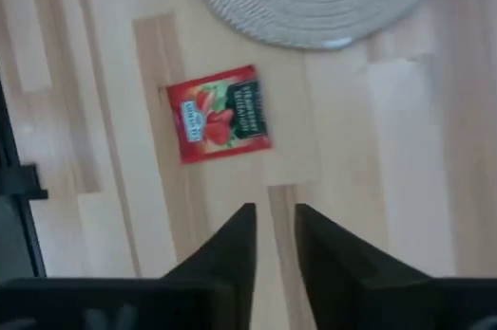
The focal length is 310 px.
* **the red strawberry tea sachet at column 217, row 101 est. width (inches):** 3
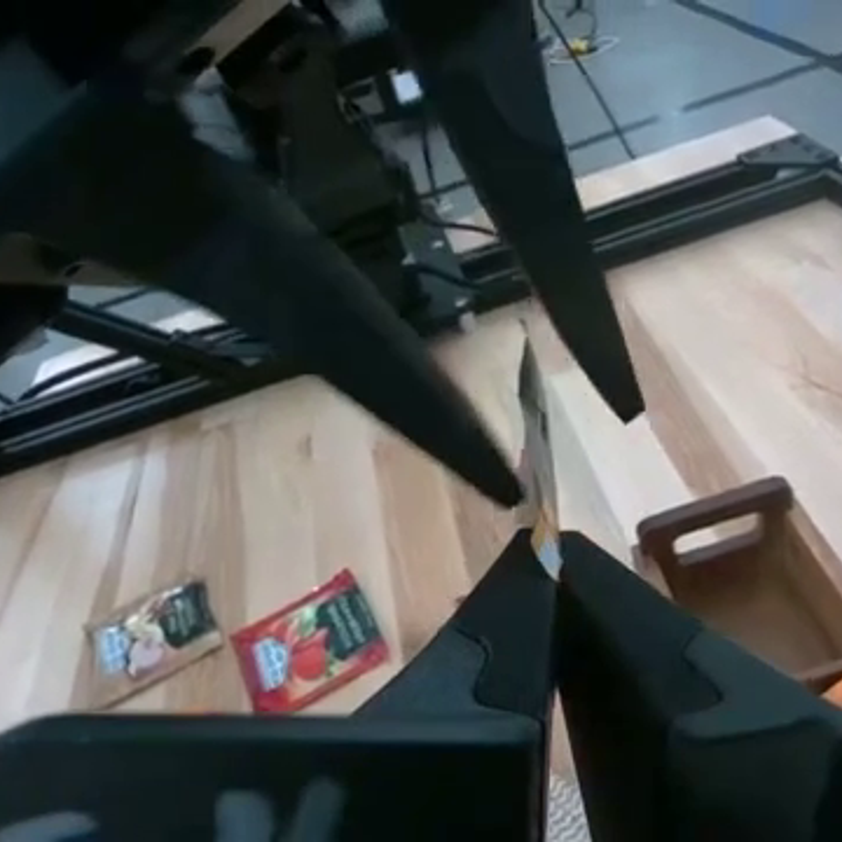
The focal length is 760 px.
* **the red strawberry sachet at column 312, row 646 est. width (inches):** 3
